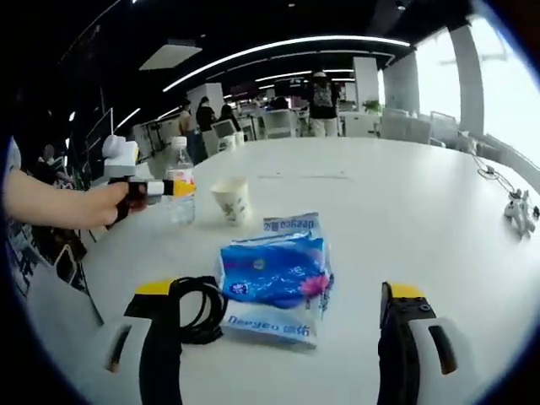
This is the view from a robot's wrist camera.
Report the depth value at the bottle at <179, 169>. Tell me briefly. Around 0.293 m.
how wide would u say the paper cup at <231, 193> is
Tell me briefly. Around 0.056 m, I'd say.
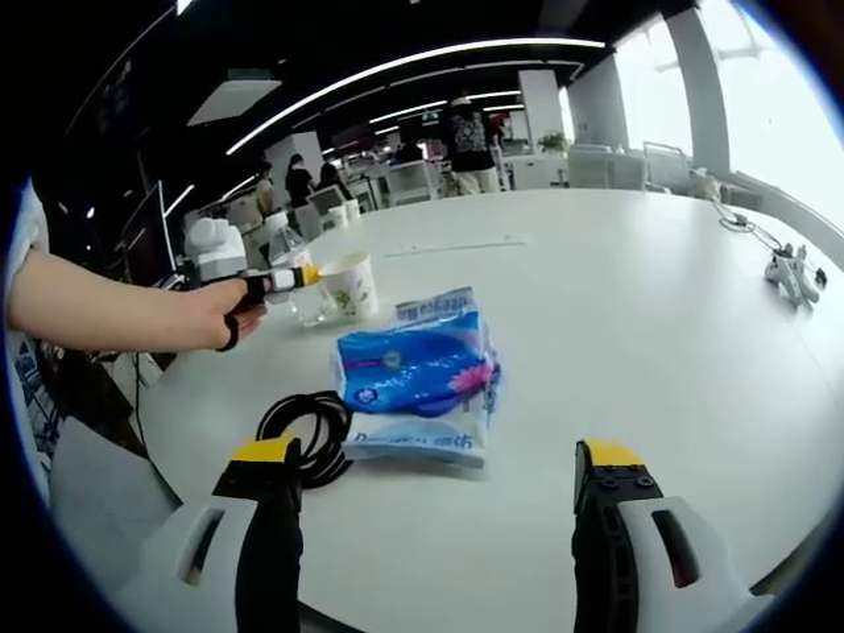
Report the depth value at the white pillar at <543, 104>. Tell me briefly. Around 3.836 m.
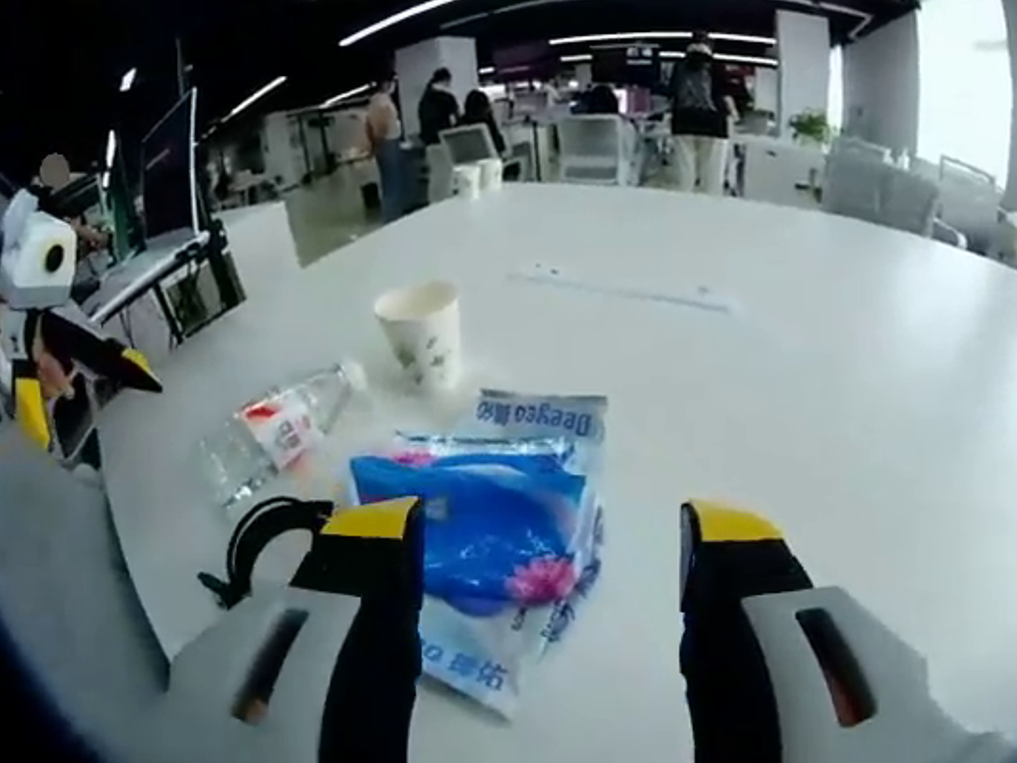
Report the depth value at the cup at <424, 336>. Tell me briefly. Around 0.304 m.
